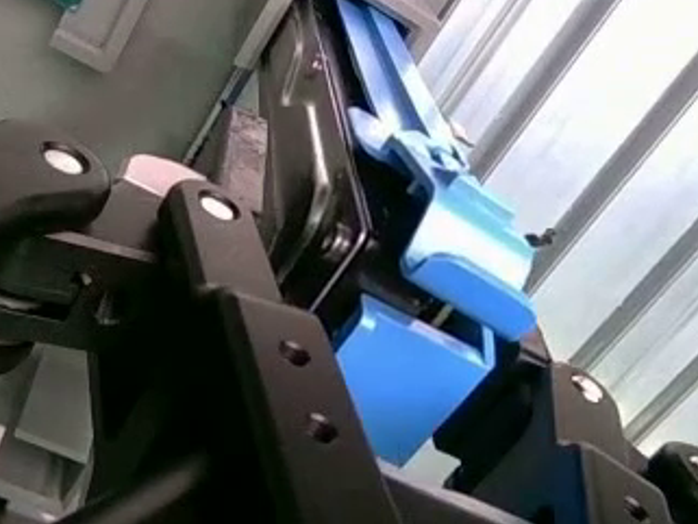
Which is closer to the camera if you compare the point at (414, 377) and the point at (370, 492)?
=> The point at (370, 492)
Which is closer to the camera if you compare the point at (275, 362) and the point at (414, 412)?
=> The point at (275, 362)
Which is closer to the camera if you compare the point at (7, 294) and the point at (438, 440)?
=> The point at (7, 294)
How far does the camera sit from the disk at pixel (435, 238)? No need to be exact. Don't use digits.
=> Ninety-eight millimetres
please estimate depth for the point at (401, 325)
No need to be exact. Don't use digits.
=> One hundred six millimetres
